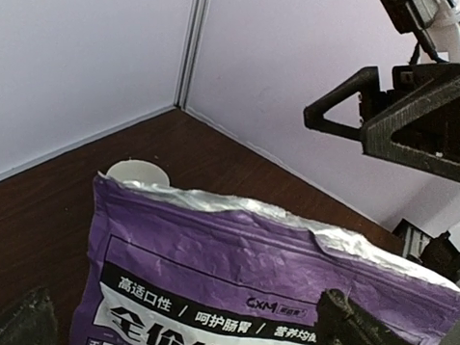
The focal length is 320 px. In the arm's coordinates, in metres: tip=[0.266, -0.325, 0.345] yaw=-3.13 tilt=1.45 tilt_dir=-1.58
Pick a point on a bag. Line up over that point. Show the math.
Bag: pixel (205, 278)
Spot straight below the gripper: below the picture
Offset right in the picture ≈ 0.022 m
Offset up in the picture ≈ 0.057 m
Picture right, in the arm's axes = (cos(yaw), sin(yaw)) = (cos(-3.13), sin(-3.13)) = (-1.000, -0.012)
Picture up, in the arm's axes = (-sin(yaw), cos(yaw)) = (0.012, -1.000)
Move = offset right × picture right + offset up × picture up = 0.022 × (-1.000, -0.012) + 0.057 × (0.012, -1.000) = (-0.021, -0.057) m
New position = tip + move = (0.266, -0.325) + (-0.021, -0.057) = (0.245, -0.382) m
Distance to move = √((-0.021)² + (-0.057)²) = 0.061 m
Lined up to begin with (within 0.02 m)? 0.061 ≥ 0.02, so no
